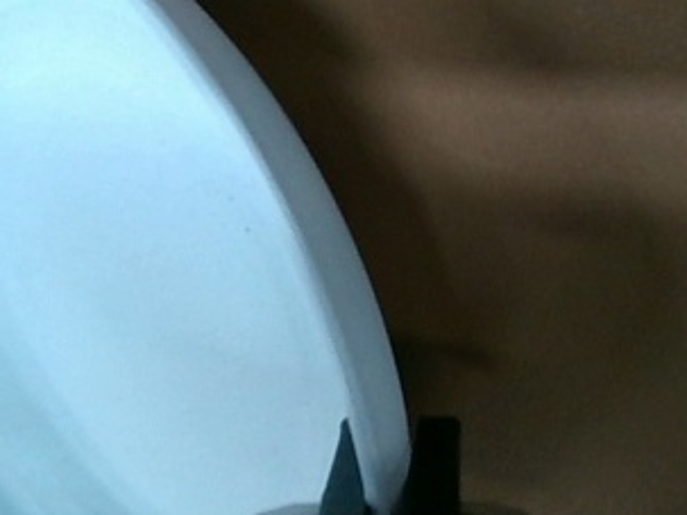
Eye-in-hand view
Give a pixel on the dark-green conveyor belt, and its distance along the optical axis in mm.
I can't spot any dark-green conveyor belt.
